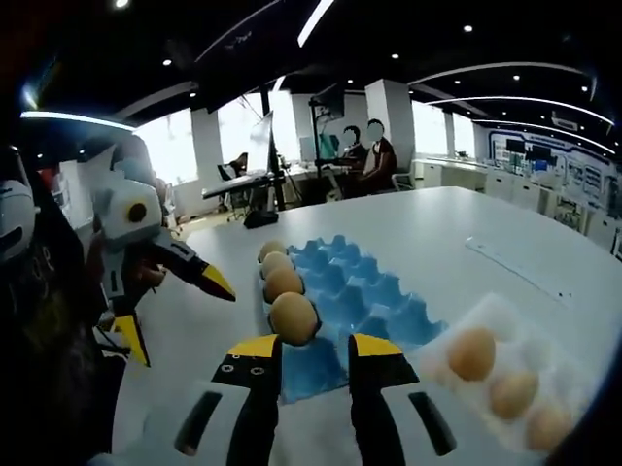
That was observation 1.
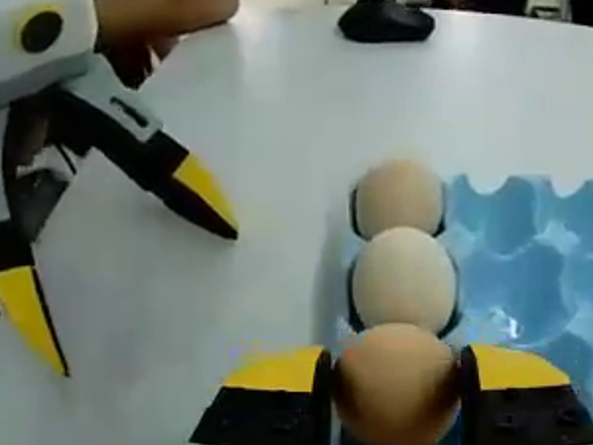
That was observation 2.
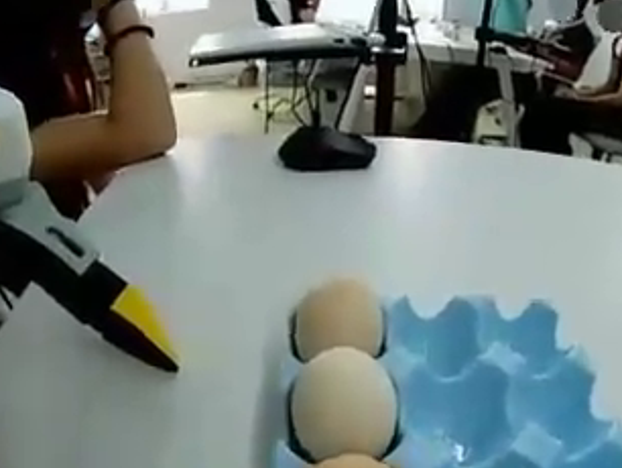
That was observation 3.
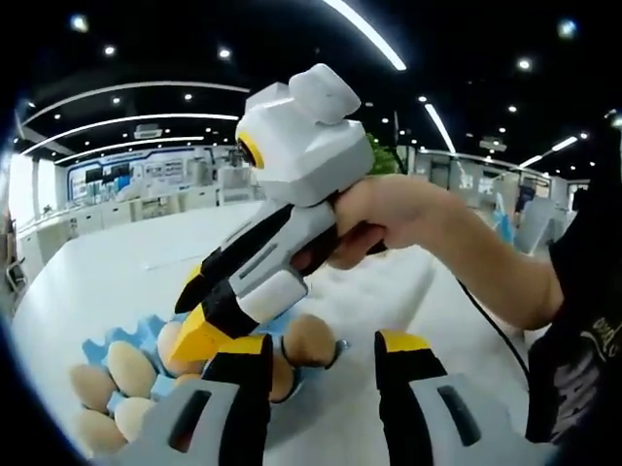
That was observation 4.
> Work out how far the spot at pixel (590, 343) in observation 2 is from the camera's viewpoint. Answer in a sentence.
The estimated depth of the spot at pixel (590, 343) in observation 2 from the camera is 12 cm.
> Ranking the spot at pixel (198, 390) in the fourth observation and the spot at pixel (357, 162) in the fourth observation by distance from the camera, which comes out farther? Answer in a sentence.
Of the spot at pixel (198, 390) in the fourth observation and the spot at pixel (357, 162) in the fourth observation, the one farther from the camera is the spot at pixel (357, 162) in the fourth observation.
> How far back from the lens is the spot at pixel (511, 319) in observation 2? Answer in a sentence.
The scene depth at the spot at pixel (511, 319) in observation 2 is 15 cm.
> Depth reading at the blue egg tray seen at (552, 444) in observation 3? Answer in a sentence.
The distance from the camera to the blue egg tray seen at (552, 444) in observation 3 is 13 cm.
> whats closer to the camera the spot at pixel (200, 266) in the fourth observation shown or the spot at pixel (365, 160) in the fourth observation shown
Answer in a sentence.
Of the two, the spot at pixel (200, 266) in the fourth observation shown and the spot at pixel (365, 160) in the fourth observation shown, the one nearest the camera is the spot at pixel (365, 160) in the fourth observation shown.
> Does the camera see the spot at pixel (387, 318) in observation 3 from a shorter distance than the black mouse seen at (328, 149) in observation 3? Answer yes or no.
Yes.
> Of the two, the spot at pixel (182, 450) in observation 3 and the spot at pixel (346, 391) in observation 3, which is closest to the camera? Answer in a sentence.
Between the spot at pixel (182, 450) in observation 3 and the spot at pixel (346, 391) in observation 3, the lens is nearest to the spot at pixel (346, 391) in observation 3.
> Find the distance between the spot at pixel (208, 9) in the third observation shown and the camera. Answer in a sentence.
The spot at pixel (208, 9) in the third observation shown has a depth from the camera of 391 cm.
